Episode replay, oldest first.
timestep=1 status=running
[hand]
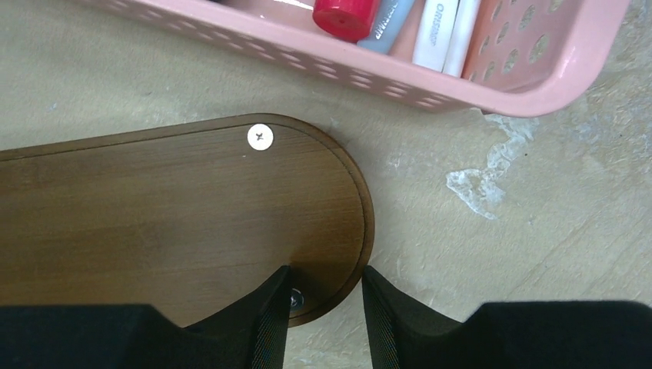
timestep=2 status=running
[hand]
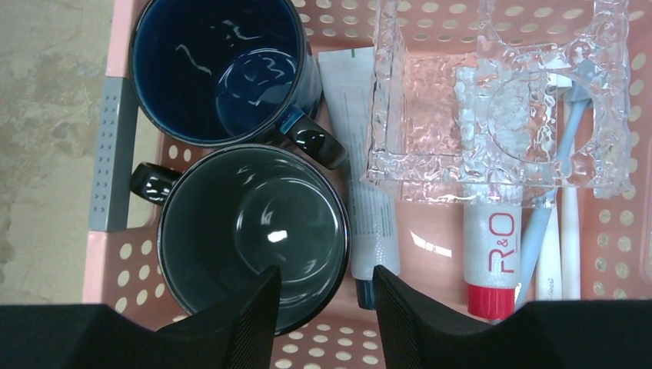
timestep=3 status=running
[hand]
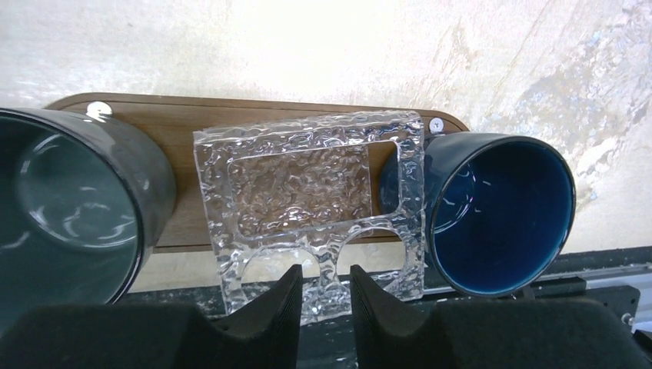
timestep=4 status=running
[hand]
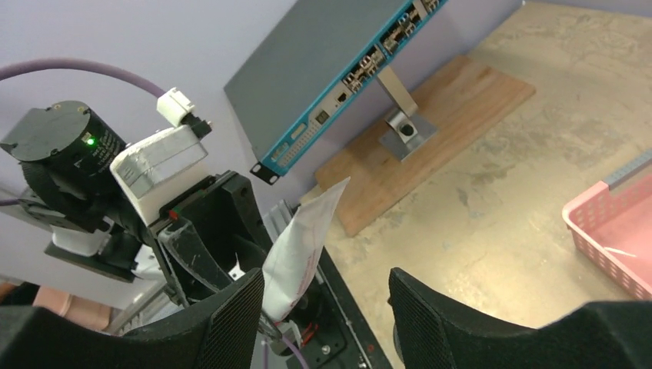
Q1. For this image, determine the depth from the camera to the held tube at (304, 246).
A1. From the viewpoint of this photo, the held tube at (304, 246) is 214 millimetres away.

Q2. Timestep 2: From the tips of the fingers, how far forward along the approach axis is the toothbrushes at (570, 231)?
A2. The axial distance from the jaws to the toothbrushes at (570, 231) is 52 millimetres.

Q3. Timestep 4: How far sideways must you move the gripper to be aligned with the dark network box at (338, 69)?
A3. The lateral shift required before the jaws line up with the dark network box at (338, 69) is 15 millimetres to the right.

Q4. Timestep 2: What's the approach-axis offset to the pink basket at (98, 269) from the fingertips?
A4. The forward offset of the pink basket at (98, 269) from the gripper's fingertips along the approach axis is 13 millimetres.

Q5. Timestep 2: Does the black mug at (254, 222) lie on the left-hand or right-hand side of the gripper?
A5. Measured against the claw, the black mug at (254, 222) lies left.

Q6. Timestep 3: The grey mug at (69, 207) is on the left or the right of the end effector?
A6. Relative to the gripper, the grey mug at (69, 207) is on the left.

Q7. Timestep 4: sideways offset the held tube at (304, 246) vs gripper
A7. The left/right displacement of the held tube at (304, 246) relative to the tool tip is 15 millimetres to the left.

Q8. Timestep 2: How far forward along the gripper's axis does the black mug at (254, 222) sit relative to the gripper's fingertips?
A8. Depth-wise, along the approach, the black mug at (254, 222) lies in front of the fingers by 70 millimetres.

